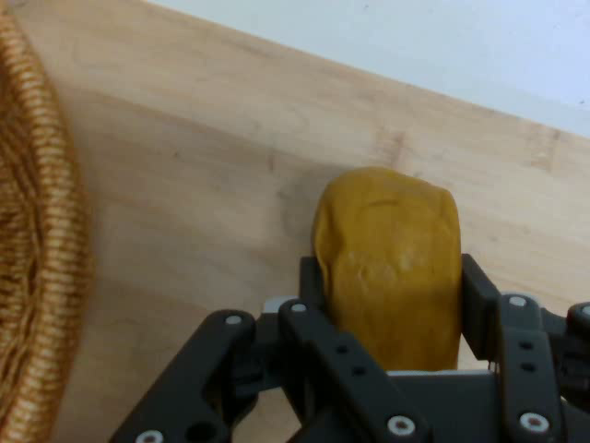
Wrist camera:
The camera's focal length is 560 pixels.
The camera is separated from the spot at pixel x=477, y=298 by 16.2 cm.
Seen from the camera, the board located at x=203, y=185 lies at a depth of 24.1 cm.
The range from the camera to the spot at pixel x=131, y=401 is 22.8 cm.
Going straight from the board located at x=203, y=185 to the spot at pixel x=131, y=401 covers 9.3 cm.
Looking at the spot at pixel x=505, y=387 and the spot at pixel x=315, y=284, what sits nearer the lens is the spot at pixel x=505, y=387.
